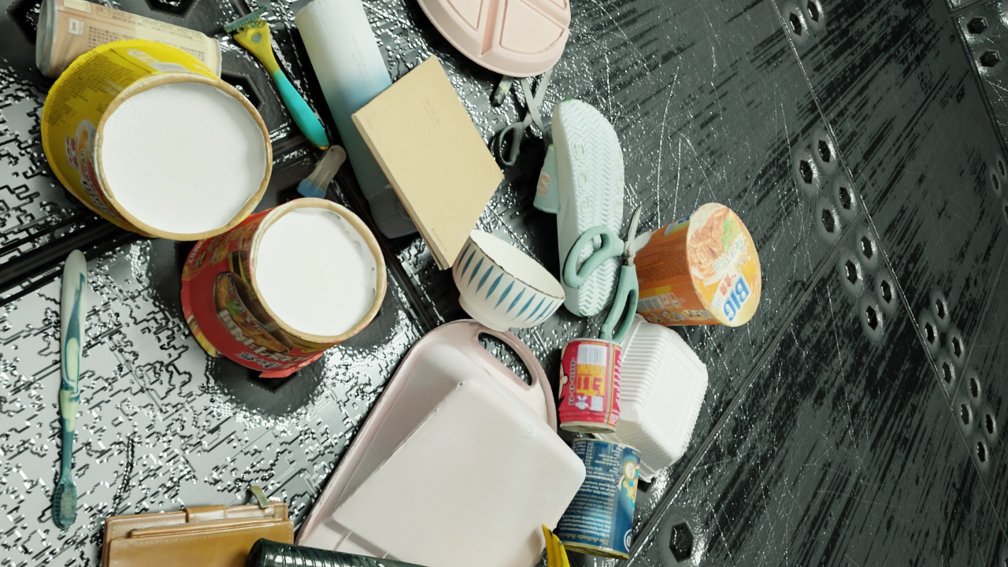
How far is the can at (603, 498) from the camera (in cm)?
75.5
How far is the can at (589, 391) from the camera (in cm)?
78.2
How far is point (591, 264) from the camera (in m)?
0.804
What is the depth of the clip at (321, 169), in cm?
65.1
